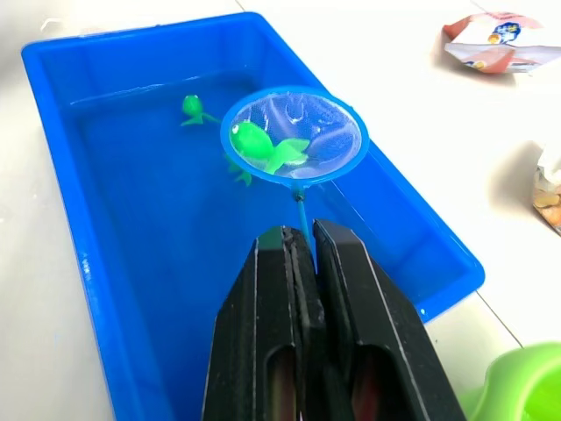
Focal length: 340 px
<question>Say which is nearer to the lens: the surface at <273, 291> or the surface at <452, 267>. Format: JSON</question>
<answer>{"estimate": "surface at <273, 291>"}</answer>
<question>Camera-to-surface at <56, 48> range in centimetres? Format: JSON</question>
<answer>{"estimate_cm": 24.6}</answer>
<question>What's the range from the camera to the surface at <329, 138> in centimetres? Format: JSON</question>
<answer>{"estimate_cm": 18.4}</answer>
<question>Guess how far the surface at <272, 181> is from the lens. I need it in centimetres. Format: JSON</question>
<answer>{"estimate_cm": 16.5}</answer>
